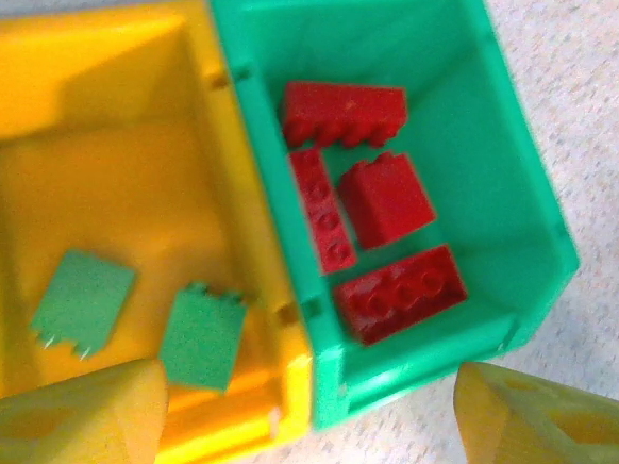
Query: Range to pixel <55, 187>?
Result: 20.0 cm
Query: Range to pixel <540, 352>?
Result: 25.1 cm
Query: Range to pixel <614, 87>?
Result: 30.0 cm
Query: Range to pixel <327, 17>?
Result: 17.6 cm
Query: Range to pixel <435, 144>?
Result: 23.3 cm
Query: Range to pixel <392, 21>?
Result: 19.5 cm
